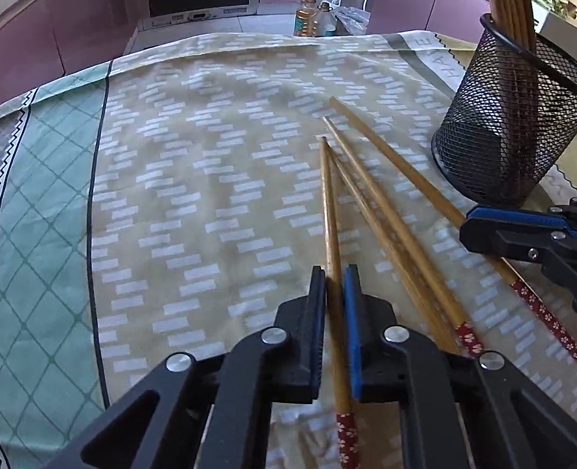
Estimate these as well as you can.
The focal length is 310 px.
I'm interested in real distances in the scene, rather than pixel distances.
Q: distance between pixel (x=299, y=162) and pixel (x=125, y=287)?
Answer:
Close to 114 millimeters.
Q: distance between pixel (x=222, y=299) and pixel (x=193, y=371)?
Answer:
Close to 58 millimeters.
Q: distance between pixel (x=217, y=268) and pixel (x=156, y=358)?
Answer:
Close to 49 millimeters.
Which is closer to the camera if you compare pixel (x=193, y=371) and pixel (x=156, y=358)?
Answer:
The nearer one is pixel (x=193, y=371).
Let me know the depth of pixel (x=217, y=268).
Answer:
It's about 136 millimeters away.
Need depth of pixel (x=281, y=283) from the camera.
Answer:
The depth is 135 millimeters.
